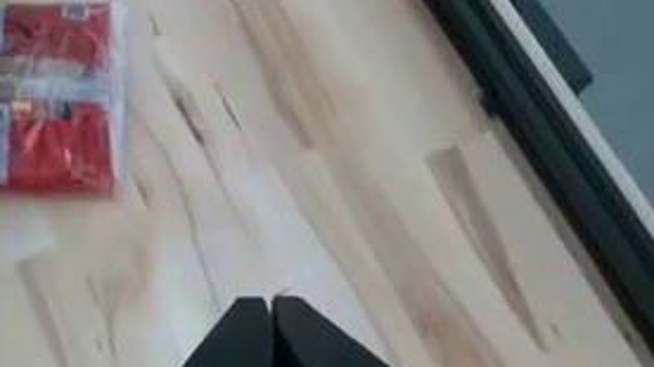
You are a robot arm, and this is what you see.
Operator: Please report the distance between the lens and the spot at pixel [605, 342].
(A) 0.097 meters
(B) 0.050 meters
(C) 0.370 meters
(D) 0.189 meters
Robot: C
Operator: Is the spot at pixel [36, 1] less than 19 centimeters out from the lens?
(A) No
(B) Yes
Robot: A
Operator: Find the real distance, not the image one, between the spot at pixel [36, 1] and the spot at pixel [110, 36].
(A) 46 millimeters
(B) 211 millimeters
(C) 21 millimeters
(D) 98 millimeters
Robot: A
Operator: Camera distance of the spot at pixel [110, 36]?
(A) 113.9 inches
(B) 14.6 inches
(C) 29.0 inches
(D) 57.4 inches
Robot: B
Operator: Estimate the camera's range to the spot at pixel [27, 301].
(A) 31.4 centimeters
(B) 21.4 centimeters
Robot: A
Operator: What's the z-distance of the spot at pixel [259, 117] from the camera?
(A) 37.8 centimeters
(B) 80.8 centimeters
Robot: A
